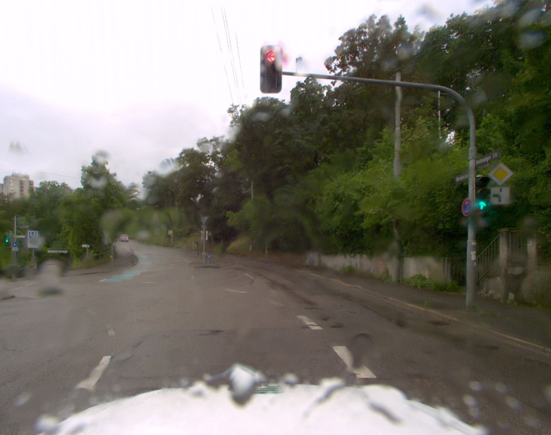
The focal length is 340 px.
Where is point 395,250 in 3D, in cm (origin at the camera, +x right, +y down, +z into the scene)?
(530, 151, 1552)

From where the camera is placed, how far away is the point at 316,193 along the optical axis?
24.3 metres

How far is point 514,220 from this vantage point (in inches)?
464

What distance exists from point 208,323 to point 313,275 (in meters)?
13.1

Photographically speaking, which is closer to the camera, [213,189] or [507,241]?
[507,241]

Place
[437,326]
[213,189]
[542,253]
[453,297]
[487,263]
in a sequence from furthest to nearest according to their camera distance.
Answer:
[213,189] > [487,263] > [453,297] > [542,253] > [437,326]

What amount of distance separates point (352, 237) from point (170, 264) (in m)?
18.8

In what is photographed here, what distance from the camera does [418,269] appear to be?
46.4 ft

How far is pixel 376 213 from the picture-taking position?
1711 cm

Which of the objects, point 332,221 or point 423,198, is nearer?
point 423,198

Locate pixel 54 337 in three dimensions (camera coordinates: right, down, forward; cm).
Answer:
(-439, 233, 619)

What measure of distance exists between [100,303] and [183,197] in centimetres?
4557

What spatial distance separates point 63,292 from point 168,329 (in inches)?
408

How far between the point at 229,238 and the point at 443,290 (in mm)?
44713

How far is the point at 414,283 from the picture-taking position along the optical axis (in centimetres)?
1358

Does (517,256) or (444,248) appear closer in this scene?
(517,256)

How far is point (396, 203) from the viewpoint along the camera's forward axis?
14109 mm

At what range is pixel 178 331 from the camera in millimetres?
6685

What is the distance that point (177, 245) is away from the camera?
210 ft

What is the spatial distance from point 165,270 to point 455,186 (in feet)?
65.6

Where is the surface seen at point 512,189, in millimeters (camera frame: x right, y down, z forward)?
(6533, -724, 10087)

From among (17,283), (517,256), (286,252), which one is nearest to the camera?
(517,256)

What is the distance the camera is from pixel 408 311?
357 inches
